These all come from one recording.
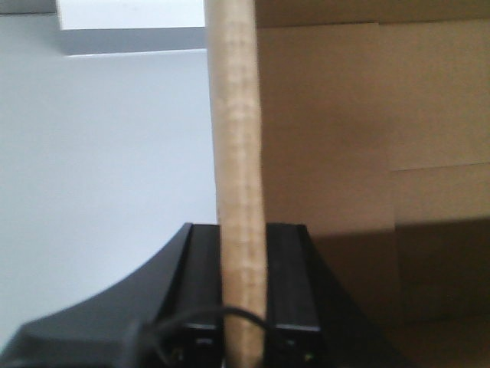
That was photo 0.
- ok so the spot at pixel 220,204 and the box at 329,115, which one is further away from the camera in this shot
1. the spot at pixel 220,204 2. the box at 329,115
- 2. the box at 329,115
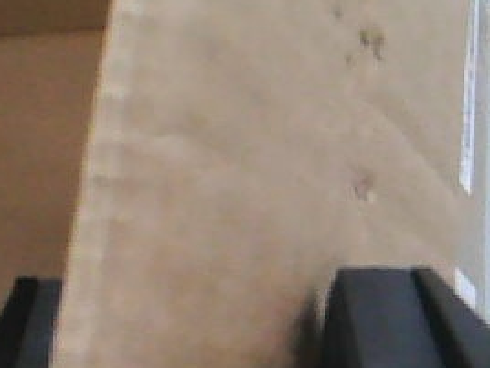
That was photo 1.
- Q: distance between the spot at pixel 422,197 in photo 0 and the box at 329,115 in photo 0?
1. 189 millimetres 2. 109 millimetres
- 2. 109 millimetres
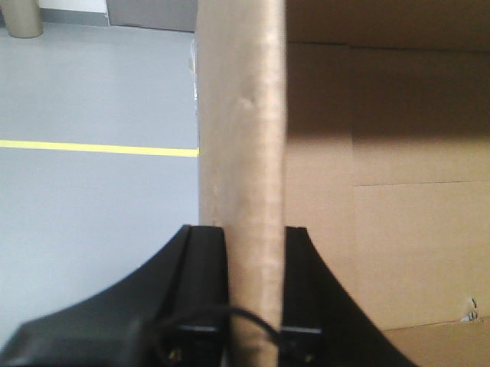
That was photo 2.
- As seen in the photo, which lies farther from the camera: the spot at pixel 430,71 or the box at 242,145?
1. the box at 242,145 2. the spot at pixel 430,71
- 2. the spot at pixel 430,71
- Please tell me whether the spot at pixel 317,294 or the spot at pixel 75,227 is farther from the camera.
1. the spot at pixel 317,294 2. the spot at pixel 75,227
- 2. the spot at pixel 75,227
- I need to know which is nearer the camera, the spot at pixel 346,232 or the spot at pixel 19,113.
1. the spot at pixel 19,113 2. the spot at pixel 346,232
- 2. the spot at pixel 346,232
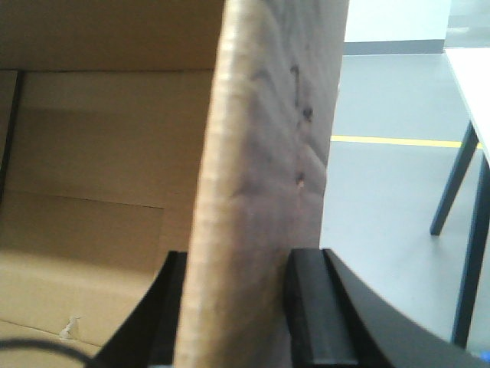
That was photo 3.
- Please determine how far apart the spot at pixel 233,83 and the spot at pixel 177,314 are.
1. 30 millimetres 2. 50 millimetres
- 2. 50 millimetres
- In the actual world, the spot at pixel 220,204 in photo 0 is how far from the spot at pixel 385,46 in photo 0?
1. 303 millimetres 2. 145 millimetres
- 1. 303 millimetres
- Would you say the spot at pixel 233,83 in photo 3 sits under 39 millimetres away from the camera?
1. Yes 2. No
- 2. No
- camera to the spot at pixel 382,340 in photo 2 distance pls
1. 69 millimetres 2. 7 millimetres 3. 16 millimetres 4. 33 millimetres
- 1. 69 millimetres
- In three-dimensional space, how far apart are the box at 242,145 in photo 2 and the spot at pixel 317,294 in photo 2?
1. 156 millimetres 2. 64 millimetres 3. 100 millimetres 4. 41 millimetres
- 4. 41 millimetres
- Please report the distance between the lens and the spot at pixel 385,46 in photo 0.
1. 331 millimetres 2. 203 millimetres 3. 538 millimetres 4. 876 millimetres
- 1. 331 millimetres
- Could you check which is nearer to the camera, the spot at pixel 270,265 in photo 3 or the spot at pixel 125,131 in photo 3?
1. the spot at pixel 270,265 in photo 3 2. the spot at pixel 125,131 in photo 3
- 1. the spot at pixel 270,265 in photo 3
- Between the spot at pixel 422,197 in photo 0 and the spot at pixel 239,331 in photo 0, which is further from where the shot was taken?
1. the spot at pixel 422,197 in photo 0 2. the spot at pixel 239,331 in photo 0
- 1. the spot at pixel 422,197 in photo 0
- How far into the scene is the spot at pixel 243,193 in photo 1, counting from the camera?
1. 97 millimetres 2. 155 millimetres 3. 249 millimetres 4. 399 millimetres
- 1. 97 millimetres
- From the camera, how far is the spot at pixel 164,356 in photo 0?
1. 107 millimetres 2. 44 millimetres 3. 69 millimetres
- 3. 69 millimetres
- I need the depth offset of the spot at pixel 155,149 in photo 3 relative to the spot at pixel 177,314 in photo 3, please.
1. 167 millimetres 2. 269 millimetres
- 2. 269 millimetres
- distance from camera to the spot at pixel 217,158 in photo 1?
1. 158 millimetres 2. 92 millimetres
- 2. 92 millimetres
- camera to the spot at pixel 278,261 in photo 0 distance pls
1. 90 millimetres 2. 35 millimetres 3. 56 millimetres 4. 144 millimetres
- 1. 90 millimetres
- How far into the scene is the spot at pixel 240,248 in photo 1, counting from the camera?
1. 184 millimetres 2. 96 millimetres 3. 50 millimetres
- 2. 96 millimetres
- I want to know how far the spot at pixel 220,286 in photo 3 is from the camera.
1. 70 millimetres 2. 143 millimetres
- 1. 70 millimetres
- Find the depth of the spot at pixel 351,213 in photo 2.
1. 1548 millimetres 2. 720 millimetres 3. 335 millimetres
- 3. 335 millimetres
